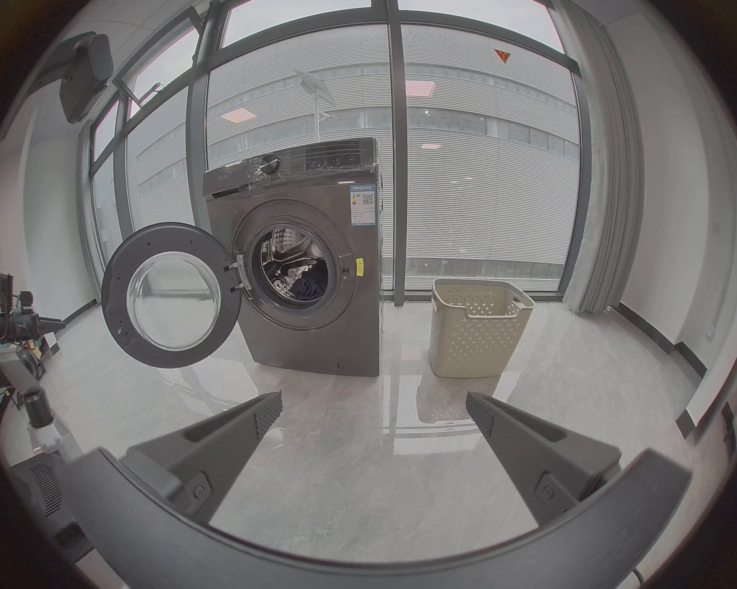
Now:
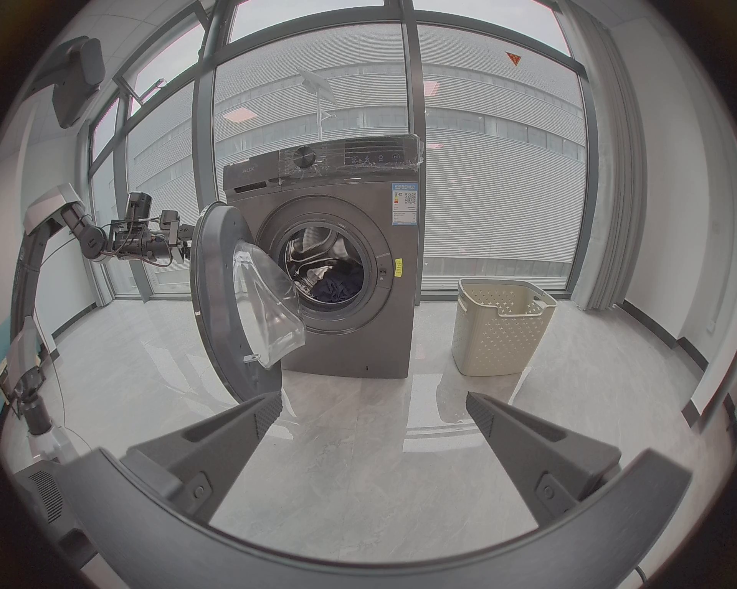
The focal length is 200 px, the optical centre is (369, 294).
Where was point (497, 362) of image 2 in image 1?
[471, 364]
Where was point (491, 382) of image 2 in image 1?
[465, 384]
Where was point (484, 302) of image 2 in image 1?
[456, 302]
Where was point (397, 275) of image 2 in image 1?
[359, 274]
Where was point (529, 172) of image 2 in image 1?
[518, 171]
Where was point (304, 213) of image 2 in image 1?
[271, 216]
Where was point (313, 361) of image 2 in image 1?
[289, 356]
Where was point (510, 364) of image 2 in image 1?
[485, 367]
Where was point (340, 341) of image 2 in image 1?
[311, 337]
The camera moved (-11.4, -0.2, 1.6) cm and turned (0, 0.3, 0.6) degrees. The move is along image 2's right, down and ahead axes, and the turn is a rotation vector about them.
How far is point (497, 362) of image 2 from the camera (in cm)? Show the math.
Same point in image 1: (471, 364)
Lens distortion: too large to triangulate
Depth ≈ 69.8 cm
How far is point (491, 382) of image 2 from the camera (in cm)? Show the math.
Same point in image 1: (465, 384)
Lens distortion: too large to triangulate
Depth ≈ 71.0 cm
